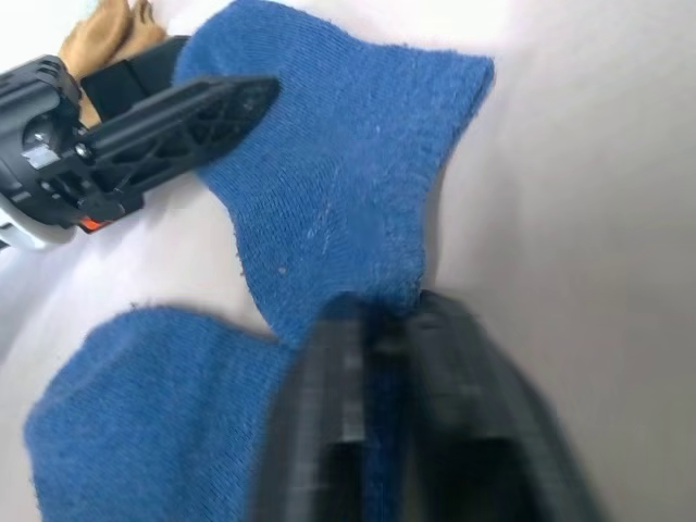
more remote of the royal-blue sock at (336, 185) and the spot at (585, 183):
the royal-blue sock at (336, 185)
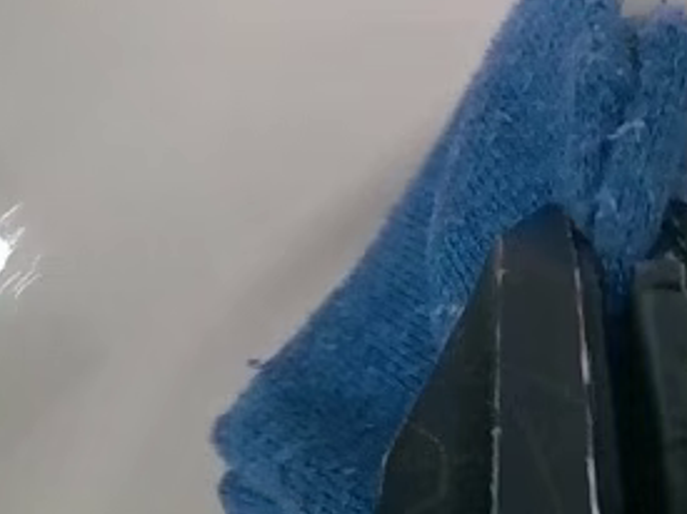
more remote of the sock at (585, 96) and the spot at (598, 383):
the sock at (585, 96)
